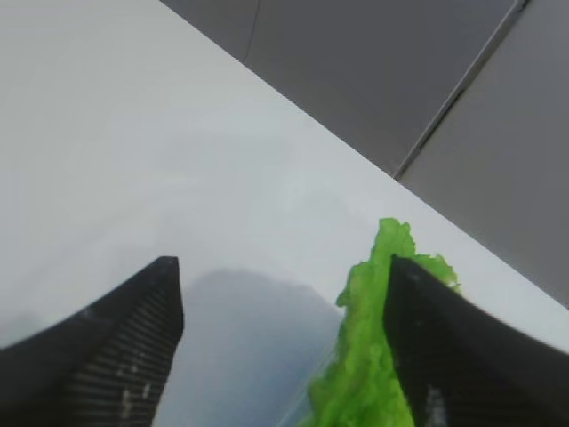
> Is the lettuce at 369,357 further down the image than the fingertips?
Yes.
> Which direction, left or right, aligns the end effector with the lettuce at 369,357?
From what I can see, right.
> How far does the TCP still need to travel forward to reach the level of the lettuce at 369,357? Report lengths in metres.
Around 0.008 metres to go.
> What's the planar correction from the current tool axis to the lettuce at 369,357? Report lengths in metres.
It's 0.027 metres right and 0.031 metres down in the gripper's frame.
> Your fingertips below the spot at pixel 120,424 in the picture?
No.
